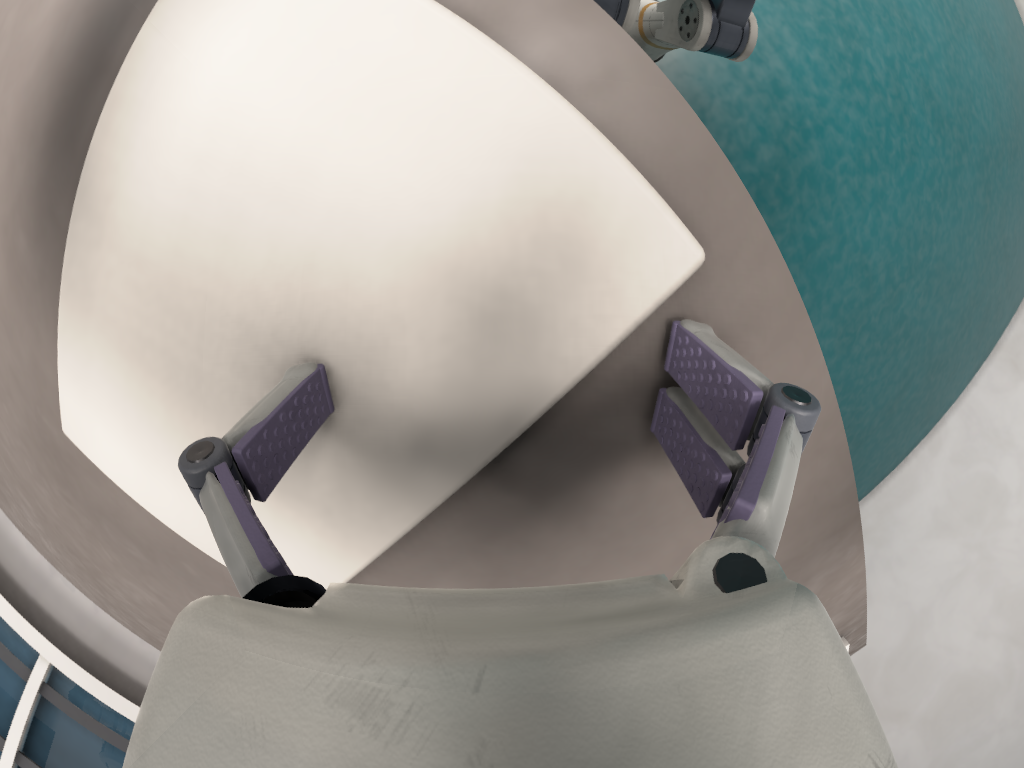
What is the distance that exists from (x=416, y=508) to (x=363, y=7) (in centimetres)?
17.9

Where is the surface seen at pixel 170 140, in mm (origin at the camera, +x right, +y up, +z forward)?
(-114, 81, 77)

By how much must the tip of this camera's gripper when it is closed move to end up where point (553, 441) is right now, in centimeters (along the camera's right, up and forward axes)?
(2.3, -2.4, 2.2)

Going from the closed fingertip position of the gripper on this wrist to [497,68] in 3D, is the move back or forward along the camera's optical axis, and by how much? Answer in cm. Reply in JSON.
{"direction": "back", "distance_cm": 5.0}

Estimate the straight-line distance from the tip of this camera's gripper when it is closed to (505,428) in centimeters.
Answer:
1.8

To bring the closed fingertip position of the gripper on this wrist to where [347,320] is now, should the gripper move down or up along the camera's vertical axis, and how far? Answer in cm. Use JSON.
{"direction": "up", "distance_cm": 1.9}

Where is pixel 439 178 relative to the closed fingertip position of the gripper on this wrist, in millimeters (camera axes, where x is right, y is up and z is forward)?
(-13, 54, -35)

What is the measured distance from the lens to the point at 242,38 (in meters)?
0.065

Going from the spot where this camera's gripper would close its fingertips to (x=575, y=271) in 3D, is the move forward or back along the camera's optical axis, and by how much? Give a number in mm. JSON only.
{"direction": "back", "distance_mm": 20}

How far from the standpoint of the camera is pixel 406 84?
0.267 ft

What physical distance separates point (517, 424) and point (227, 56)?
0.526ft

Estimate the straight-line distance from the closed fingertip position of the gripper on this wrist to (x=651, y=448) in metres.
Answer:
0.076

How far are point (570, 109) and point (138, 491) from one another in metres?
0.288

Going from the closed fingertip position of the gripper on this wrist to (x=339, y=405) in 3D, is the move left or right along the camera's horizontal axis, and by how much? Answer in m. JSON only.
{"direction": "left", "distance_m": 0.054}

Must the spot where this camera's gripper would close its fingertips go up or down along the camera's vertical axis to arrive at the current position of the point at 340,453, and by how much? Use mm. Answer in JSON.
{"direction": "down", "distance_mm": 28}

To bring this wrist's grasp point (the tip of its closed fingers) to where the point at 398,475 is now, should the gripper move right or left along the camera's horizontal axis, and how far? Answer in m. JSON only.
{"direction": "left", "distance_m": 0.037}

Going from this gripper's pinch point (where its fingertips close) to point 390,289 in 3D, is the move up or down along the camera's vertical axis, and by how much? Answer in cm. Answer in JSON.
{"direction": "up", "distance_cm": 2.7}

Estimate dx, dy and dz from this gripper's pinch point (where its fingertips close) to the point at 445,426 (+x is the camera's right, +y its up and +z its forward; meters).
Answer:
(-0.016, -0.016, 0.005)

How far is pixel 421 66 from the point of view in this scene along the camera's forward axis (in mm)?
79

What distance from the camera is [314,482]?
148 mm
